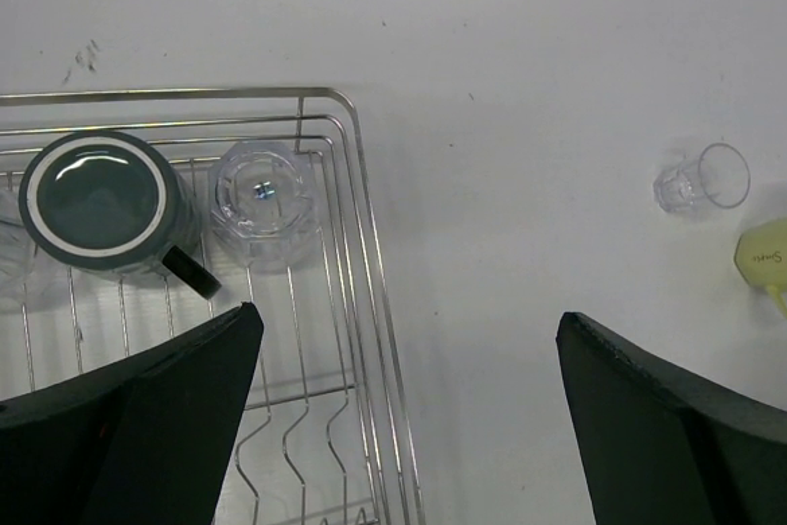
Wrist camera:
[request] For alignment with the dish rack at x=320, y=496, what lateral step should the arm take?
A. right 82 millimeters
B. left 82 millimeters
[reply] B
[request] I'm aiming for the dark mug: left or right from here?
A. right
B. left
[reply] B
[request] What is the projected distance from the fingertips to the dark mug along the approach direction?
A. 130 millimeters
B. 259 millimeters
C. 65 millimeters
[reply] A
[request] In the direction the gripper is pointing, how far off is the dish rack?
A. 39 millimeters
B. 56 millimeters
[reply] A
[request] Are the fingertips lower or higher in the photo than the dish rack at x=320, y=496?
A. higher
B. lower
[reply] A
